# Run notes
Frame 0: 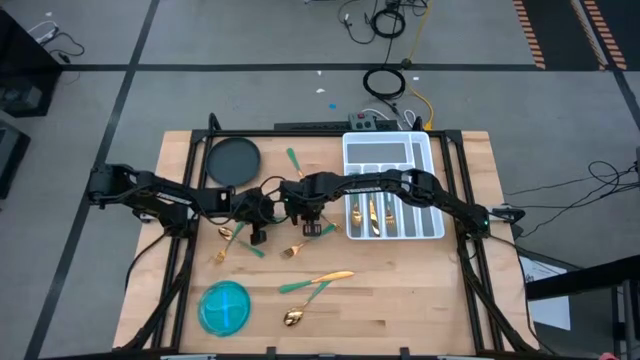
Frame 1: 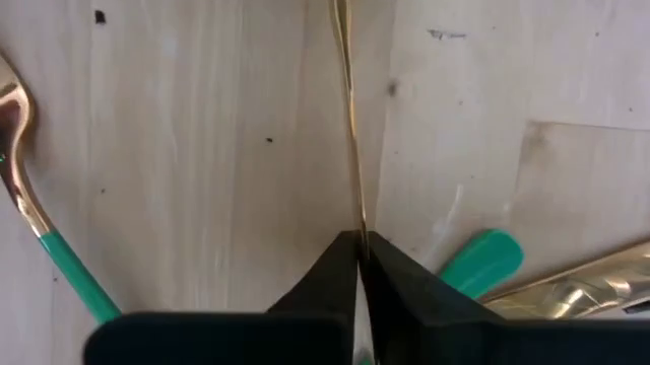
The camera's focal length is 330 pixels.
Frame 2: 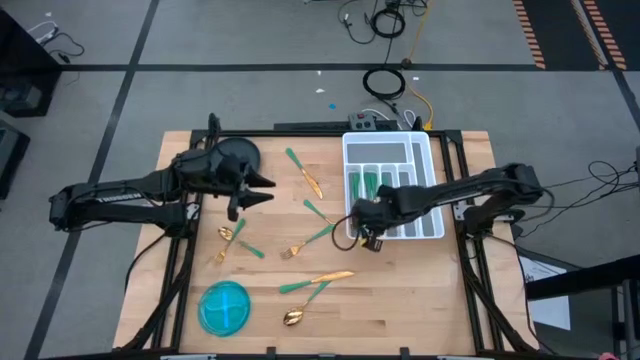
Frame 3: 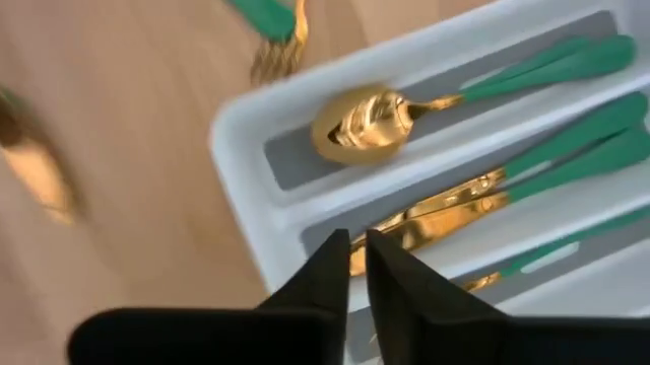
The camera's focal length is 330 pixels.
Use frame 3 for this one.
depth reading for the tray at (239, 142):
16 cm
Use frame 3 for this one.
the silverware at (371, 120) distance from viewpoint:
16 cm
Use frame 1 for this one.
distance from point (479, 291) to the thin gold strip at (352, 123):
7 cm
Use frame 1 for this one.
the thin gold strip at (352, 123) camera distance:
10 cm
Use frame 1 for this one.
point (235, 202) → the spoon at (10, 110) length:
7 cm
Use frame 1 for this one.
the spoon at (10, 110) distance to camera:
10 cm
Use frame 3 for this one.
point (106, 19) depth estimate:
18 cm
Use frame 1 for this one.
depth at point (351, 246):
9 cm
